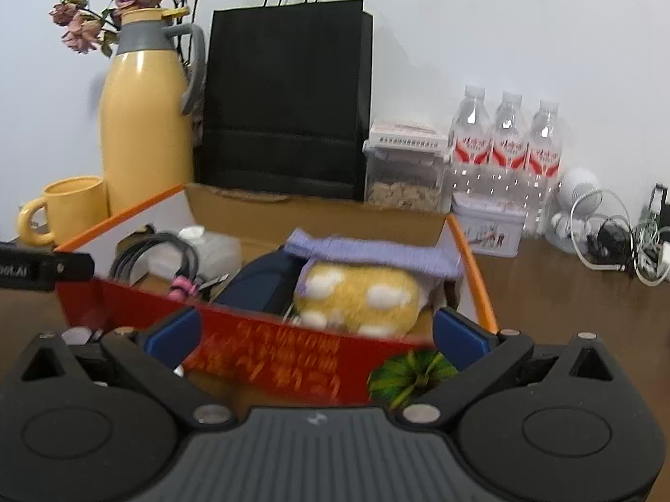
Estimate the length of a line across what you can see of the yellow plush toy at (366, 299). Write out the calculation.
True size: about 9.4 cm
Edge pixels: (300, 290), (421, 308)
Size in pixels = sqrt((421 - 300)^2 + (308 - 290)^2) = 122 px
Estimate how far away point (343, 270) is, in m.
0.275
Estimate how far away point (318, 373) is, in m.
0.195
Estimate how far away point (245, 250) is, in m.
0.415
